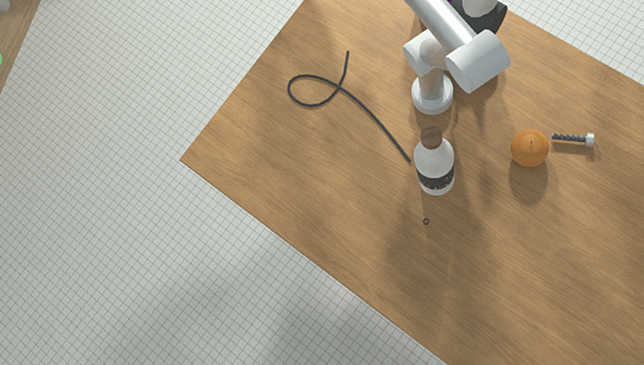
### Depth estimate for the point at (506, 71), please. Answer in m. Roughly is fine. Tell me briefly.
Roughly 1.2 m from the viewpoint.

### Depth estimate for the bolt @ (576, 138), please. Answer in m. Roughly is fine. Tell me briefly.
Roughly 1.1 m from the viewpoint.

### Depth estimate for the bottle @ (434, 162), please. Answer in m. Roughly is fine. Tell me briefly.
Roughly 1.0 m from the viewpoint.

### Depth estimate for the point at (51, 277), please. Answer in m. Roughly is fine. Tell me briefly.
Roughly 2.0 m from the viewpoint.

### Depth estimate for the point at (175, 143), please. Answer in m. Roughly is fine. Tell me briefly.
Roughly 2.1 m from the viewpoint.

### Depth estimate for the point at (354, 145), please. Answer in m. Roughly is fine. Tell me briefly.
Roughly 1.2 m from the viewpoint.

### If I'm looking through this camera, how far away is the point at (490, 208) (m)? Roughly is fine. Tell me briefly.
It's 1.1 m away.

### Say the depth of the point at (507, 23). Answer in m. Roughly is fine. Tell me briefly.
It's about 1.2 m away.

